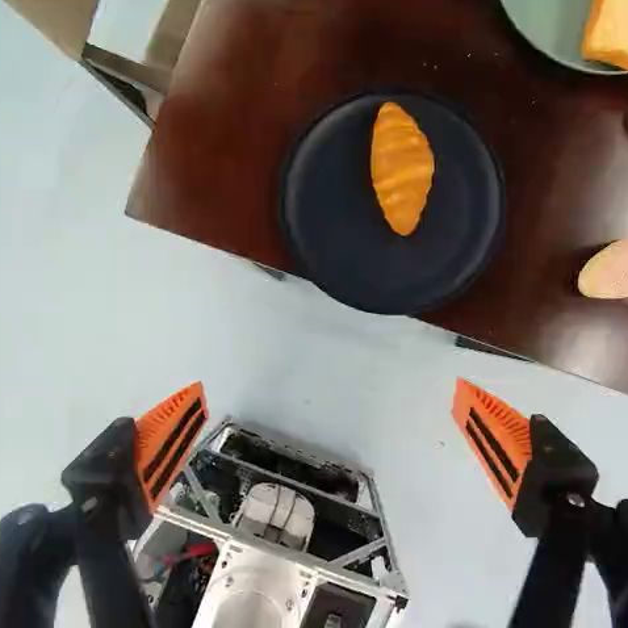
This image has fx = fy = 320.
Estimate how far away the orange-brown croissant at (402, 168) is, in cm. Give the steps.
Physical size ≈ 12.7 cm
Opposite edges: (402, 109), (402, 234)
Apparent size = 234 − 109 = 125 px
Depth = focal length × physical size ÷ apparent size = 320 × 12.7 ÷ 125 = 32.5 cm
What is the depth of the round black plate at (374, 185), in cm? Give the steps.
Physical size ≈ 24.7 cm
Opposite edges: (313, 124), (469, 280)
Apparent size = √((469 − 313)² + (280 − 124)²) = 221 px
Depth = focal length × physical size ÷ apparent size = 320 × 24.7 ÷ 221 = 35.8 cm
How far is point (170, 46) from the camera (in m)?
0.635
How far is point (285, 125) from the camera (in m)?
0.366
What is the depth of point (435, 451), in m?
1.103
